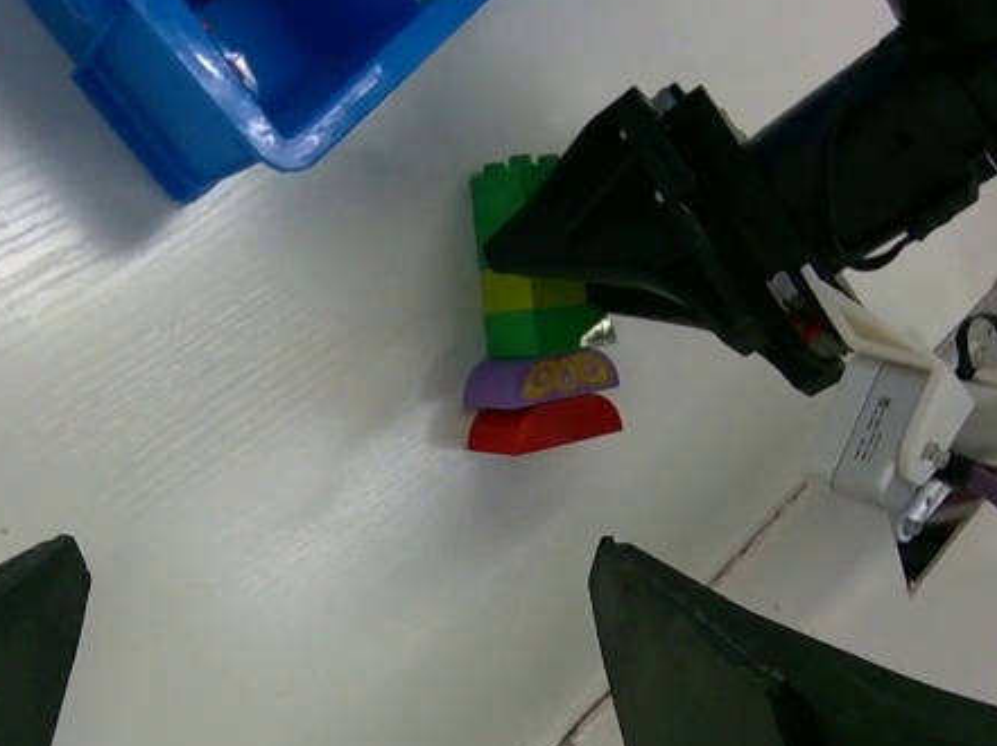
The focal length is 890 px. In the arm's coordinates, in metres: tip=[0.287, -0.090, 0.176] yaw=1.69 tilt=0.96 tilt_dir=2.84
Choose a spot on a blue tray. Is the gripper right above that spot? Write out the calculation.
Blue tray: pixel (233, 80)
Where the gripper would land: (92, 497)
Error right in the picture: about 0.018 m
Error up in the picture: about 0.115 m
Picture right, in the arm's axes = (cos(yaw), sin(yaw)) = (cos(1.69), sin(1.69)) = (-0.119, 0.993)
Picture up, in the arm's axes = (-sin(yaw), cos(yaw)) = (-0.993, -0.119)
Move = error right * picture right + error up * picture up = 0.018 * (-0.119, 0.993) + 0.115 * (-0.993, -0.119) = (-0.116, 0.004) m
New position = tip + move = (0.287, -0.090) + (-0.116, 0.004) = (0.171, -0.086) m
Distance to move = sqrt((-0.116)^2 + 0.004^2) = 0.116 m
Lined up (within 0.02 m)? 0.116 >= 0.02, so no
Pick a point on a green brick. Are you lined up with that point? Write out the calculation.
Green brick: pixel (534, 333)
Where the gripper would land: (92, 497)
Error right in the picture: about 0.175 m
Error up in the picture: about 0.062 m
Picture right, in the arm's axes = (cos(yaw), sin(yaw)) = (cos(1.69), sin(1.69)) = (-0.119, 0.993)
Picture up, in the arm's axes = (-sin(yaw), cos(yaw)) = (-0.993, -0.119)
Move = error right * picture right + error up * picture up = 0.175 * (-0.119, 0.993) + 0.062 * (-0.993, -0.119) = (-0.082, 0.166) m
New position = tip + move = (0.287, -0.090) + (-0.082, 0.166) = (0.205, 0.076) m
Distance to move = sqrt((-0.082)^2 + 0.166^2) = 0.185 m
Lined up (within 0.02 m)? 0.185 >= 0.02, so no
